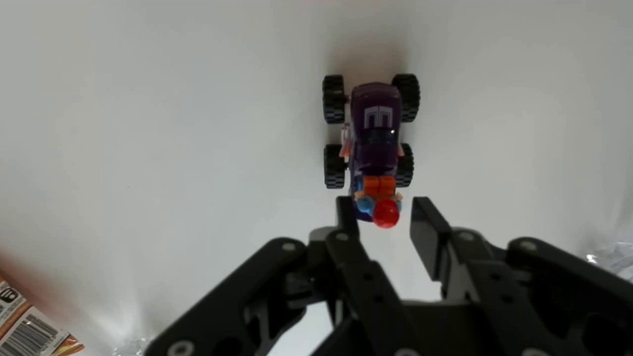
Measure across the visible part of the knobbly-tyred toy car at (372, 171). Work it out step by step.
Real size ≈ 7.2 cm
Edge pixels: (371, 82), (373, 221)
Apparent size = sqrt((373 - 371)^2 + (221 - 82)^2) = 139 px
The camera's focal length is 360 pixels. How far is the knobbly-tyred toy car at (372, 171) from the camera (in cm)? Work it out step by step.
Distance = focal length * real size / apparent size = 360 * 7.2 / 139 = 18.6 cm
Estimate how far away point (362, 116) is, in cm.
18.6
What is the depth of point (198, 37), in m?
0.207
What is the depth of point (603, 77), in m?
0.218
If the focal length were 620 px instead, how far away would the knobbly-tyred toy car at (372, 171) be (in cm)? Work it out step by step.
Distance = focal length * real size / apparent size = 620 * 7.2 / 139 = 32.1 cm
